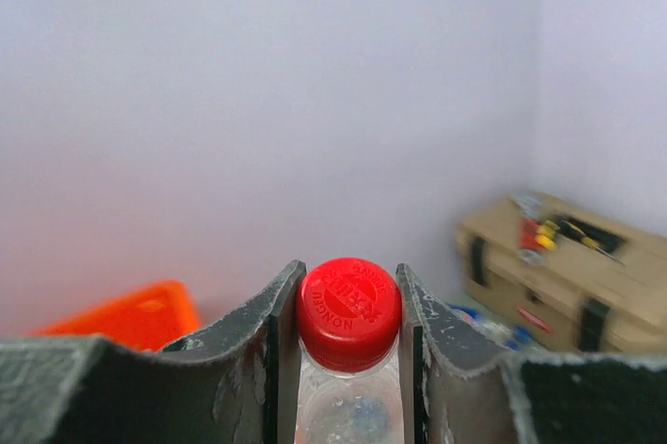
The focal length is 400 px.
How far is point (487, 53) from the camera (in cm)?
78.4
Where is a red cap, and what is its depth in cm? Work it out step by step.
Location: (349, 295)
Endpoints: (348, 257), (348, 372)
Apparent span = 372 − 257 = 115 px
Real span ≈ 3.3 cm
Depth = focal length × real span / apparent span = 400 × 3.3 / 115 = 11.5 cm
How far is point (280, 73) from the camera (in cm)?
61.6
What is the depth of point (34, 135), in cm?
50.2
